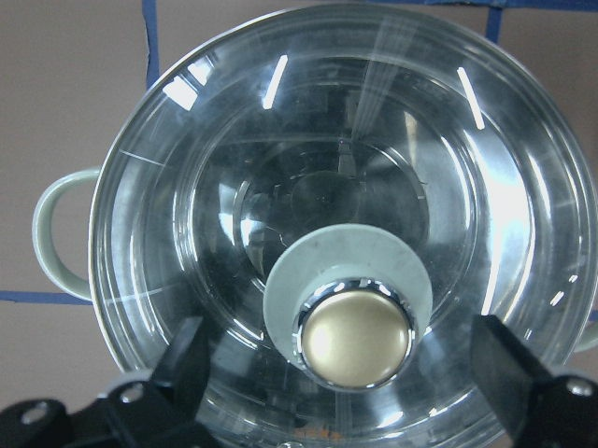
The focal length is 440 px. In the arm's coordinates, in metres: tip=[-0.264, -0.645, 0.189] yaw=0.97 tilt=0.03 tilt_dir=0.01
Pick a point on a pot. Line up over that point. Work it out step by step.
Pot: at (334, 161)
Going straight down, the gripper lands at: (338, 328)
Gap right in the image ≈ 0.008 m
Gap up in the image ≈ 0.047 m
Image right, in the arm's axes = (cos(yaw), sin(yaw)) = (cos(0.97), sin(0.97)) = (0.565, 0.825)
Image up, in the arm's axes = (-sin(yaw), cos(yaw)) = (-0.825, 0.565)
Move = gap right * image right + gap up * image up = 0.008 * (0.565, 0.825) + 0.047 * (-0.825, 0.565) = (-0.034, 0.033) m
Goal = tip + move = (-0.264, -0.645) + (-0.034, 0.033) = (-0.298, -0.612) m
Distance to move = sqrt((-0.034)^2 + 0.033^2) = 0.047 m
Already lined up (within 0.02 m)? 0.047 >= 0.02, so no
